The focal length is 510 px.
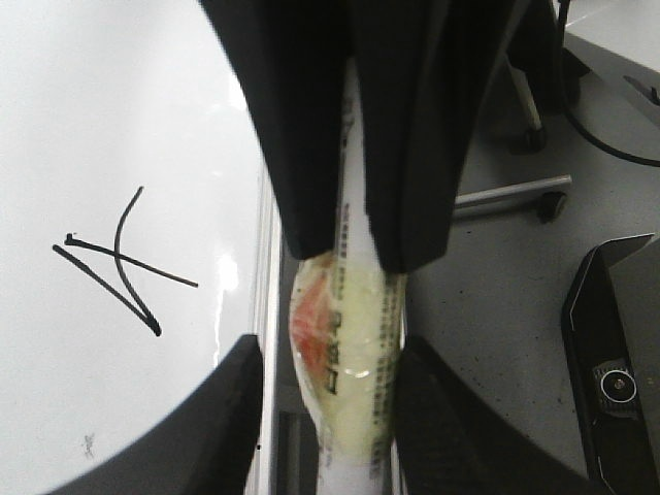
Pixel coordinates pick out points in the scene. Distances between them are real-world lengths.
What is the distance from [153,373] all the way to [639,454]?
2.740 feet

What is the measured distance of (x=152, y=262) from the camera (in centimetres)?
30.5

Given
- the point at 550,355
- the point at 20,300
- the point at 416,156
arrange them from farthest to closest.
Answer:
the point at 550,355 > the point at 20,300 > the point at 416,156

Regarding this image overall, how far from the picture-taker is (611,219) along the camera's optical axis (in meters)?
1.088

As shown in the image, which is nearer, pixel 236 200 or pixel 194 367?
pixel 194 367

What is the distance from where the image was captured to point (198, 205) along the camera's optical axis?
331mm

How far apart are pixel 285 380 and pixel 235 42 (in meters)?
0.239

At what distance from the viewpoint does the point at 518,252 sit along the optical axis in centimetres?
116.2

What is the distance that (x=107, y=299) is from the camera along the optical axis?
0.289m

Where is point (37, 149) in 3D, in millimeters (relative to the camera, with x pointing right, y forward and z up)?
(-176, 308, 47)

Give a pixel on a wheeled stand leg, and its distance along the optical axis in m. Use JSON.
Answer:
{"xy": [547, 201], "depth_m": 1.150}

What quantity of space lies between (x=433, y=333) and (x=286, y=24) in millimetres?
1133

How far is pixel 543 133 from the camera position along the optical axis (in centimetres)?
118.4

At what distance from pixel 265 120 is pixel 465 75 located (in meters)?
0.041

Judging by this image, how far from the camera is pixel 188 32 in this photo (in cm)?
38.3

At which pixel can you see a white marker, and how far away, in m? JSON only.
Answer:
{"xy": [347, 382], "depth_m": 0.109}

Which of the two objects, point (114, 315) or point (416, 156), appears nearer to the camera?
point (416, 156)

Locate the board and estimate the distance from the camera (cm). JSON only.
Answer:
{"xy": [104, 104], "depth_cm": 33.4}

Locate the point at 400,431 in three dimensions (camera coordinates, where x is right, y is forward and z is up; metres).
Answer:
(0.016, 0.116, -0.047)

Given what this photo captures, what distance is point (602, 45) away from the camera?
0.452m
